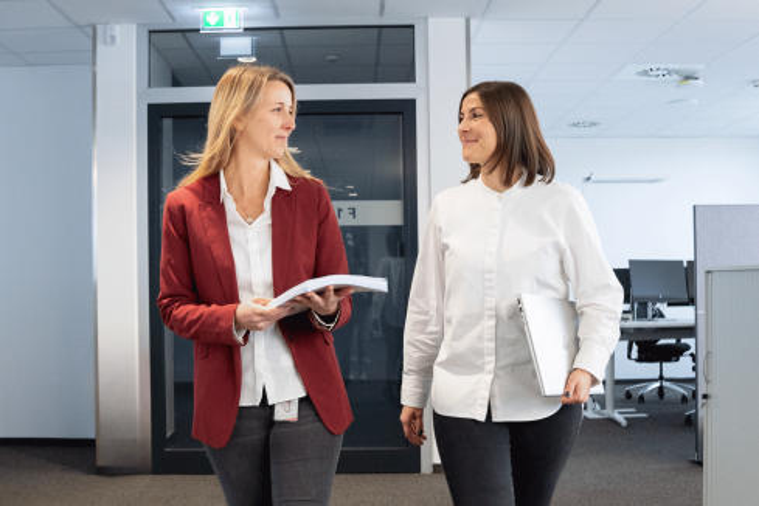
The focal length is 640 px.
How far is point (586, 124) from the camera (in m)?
6.895
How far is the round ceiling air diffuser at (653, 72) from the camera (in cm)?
504.7
